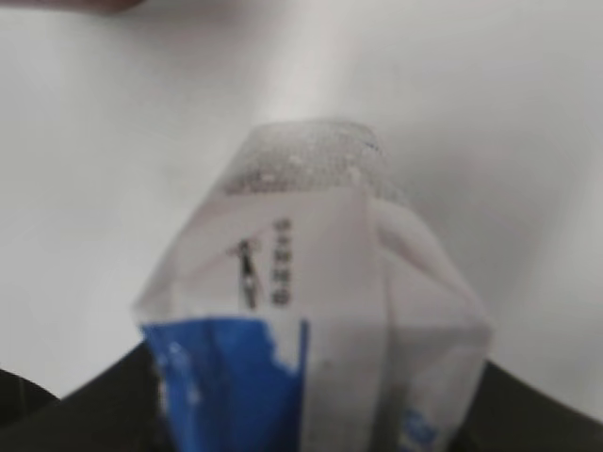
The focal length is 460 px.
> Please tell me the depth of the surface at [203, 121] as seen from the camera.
14.5 cm
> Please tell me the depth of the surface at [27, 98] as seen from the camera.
14.9 cm
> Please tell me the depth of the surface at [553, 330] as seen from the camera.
15.4 cm
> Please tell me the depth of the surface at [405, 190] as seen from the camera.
14.5 cm
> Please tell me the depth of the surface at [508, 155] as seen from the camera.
13.8 cm
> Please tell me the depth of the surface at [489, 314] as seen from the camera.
15.5 cm
